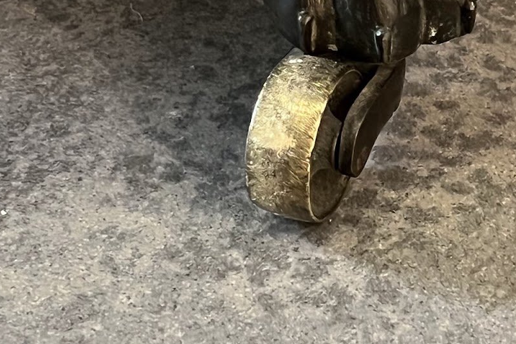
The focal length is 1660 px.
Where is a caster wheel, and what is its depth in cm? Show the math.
Position in the image: (315, 132)
Edge pixels: (264, 208), (361, 64)
Size in the image = sqrt((361 - 264)^2 + (208 - 64)^2) = 174 px
True size: about 4.3 cm
Depth = focal length * true size / size in the image = 1660 * 4.3 / 174 = 41.0 cm
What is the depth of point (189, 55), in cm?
47.5
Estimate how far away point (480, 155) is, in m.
0.447
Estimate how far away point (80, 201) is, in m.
0.432
